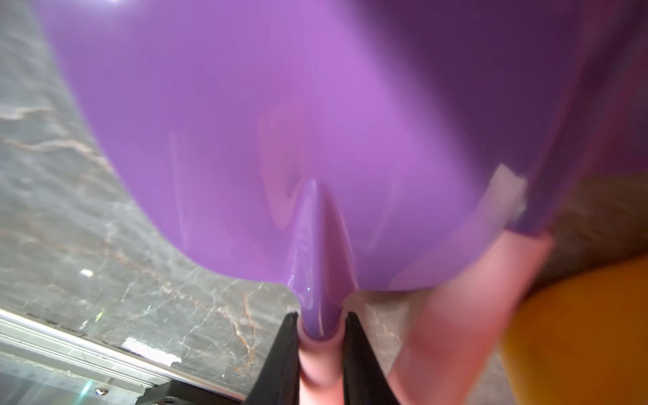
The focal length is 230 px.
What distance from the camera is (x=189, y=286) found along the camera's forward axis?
0.10m

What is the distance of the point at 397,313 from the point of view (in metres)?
0.11

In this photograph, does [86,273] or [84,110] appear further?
[86,273]

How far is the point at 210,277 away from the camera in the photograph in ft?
0.32

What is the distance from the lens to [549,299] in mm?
80

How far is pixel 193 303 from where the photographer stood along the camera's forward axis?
0.11 metres

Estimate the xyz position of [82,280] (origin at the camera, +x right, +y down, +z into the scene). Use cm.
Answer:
(-11.1, 3.6, 10.6)

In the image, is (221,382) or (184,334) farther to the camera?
(221,382)

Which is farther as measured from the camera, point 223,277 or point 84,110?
point 223,277

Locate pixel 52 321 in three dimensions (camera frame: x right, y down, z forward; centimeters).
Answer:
(-16.0, 6.9, 13.6)

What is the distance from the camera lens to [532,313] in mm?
83

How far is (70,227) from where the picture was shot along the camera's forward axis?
8.4cm

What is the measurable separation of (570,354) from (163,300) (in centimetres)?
15.9

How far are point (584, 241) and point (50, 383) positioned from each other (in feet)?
1.30

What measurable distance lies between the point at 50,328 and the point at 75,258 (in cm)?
9.7

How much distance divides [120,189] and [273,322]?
0.290ft

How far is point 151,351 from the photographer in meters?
0.15

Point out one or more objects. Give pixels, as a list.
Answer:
- purple shovel (316, 140)
